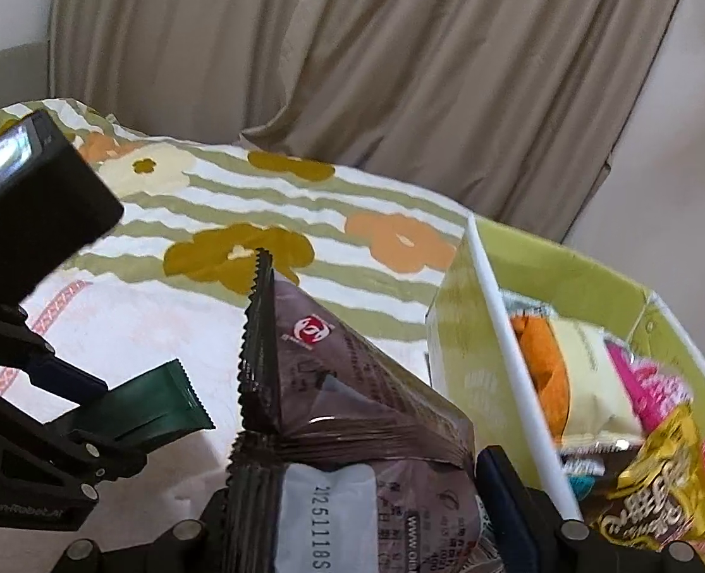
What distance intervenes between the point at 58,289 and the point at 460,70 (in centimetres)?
128.3

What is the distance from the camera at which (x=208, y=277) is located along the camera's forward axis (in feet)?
2.107

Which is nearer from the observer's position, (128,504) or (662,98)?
(128,504)

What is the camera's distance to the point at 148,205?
2.600ft

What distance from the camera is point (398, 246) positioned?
0.914m

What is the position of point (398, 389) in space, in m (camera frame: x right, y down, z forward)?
(0.012, 0.028, 0.102)

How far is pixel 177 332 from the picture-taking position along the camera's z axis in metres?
0.284

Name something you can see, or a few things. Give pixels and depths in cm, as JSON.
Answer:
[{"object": "lime-green box", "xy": [596, 292], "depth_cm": 35.7}, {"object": "dark brown snack bag", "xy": [351, 491], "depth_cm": 7.4}]

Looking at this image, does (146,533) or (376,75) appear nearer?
(146,533)

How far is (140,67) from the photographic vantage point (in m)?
1.139

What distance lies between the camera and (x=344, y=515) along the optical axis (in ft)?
0.227

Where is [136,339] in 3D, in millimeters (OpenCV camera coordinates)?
(-168, 35, 265)

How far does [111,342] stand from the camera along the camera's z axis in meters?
0.256

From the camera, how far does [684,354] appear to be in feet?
0.911

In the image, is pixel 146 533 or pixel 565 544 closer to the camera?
pixel 565 544

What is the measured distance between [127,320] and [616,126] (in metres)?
1.566

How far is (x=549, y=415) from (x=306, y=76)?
4.075 feet

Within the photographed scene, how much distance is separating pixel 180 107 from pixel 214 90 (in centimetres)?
15.1
